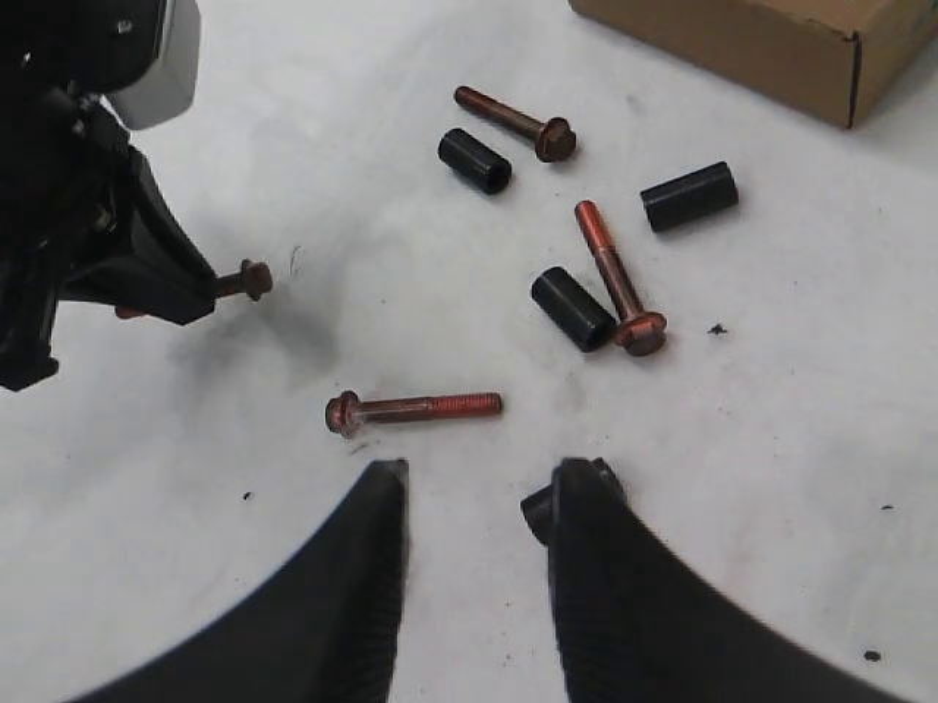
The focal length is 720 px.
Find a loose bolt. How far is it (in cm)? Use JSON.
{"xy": [416, 410], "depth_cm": 29.5}
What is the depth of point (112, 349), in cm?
38.2
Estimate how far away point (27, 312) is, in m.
0.234
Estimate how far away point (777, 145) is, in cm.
29.3
